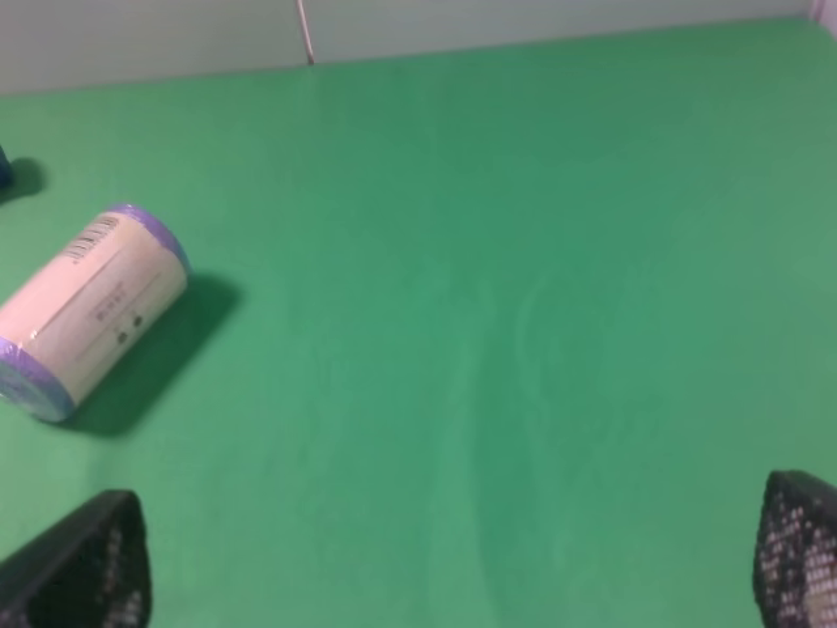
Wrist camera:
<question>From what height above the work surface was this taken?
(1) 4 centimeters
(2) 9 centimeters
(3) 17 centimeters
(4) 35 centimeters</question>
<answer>4</answer>
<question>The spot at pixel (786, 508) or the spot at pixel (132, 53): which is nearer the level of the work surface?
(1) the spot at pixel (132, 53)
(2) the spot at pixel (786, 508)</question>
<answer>1</answer>
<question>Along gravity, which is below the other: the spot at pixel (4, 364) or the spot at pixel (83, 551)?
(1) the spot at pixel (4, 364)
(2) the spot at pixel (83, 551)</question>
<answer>1</answer>
